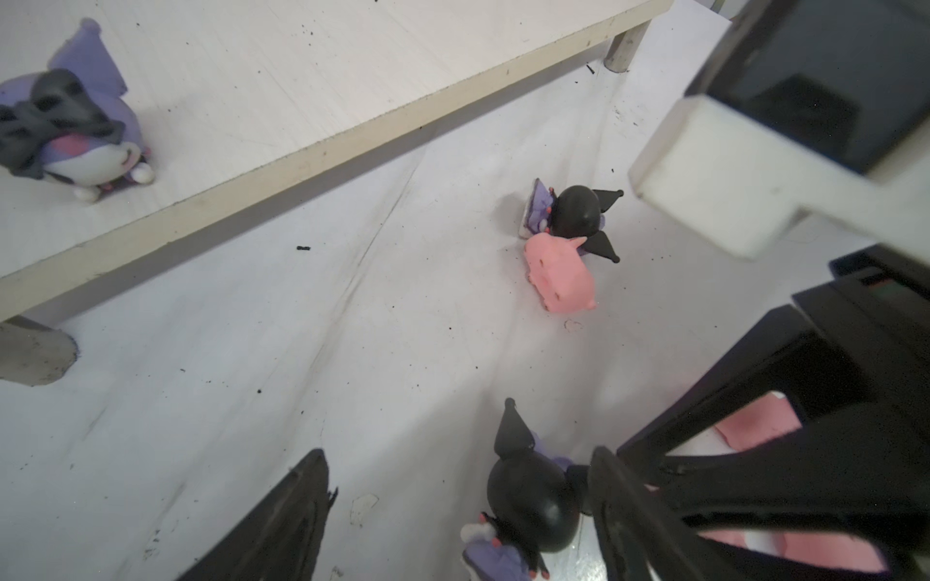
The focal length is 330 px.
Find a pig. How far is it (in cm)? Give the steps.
Location: (558, 274)
Edge pixels: (529, 279), (585, 266)
Apparent size = sqrt((585 - 529)^2 + (279 - 266)^2) = 57 px
Physical size: about 3.2 cm
Distance = focal length * physical size / apparent size = 330 * 3.2 / 57 = 18.5 cm
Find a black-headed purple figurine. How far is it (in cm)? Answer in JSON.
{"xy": [534, 502], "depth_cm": 12.4}
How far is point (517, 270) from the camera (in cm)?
20.6
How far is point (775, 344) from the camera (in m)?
0.104
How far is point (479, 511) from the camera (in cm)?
14.8
